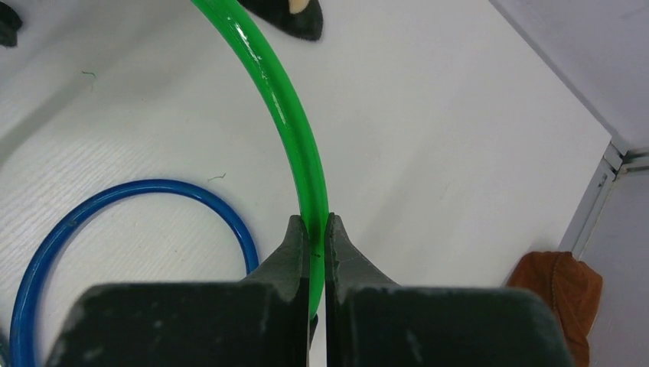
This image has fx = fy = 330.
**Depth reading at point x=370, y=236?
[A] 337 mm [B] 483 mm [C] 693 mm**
[A]

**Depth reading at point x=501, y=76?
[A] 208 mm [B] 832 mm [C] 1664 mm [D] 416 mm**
[D]

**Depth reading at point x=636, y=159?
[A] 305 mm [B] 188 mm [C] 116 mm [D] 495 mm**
[D]

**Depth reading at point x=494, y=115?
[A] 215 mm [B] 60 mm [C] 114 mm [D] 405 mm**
[D]

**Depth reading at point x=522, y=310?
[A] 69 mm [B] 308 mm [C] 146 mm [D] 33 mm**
[D]

